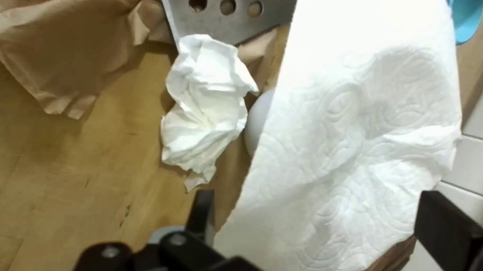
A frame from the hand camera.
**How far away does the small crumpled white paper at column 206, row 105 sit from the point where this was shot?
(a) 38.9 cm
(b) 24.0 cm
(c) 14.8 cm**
b

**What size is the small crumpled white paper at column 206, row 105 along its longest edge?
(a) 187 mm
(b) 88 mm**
b

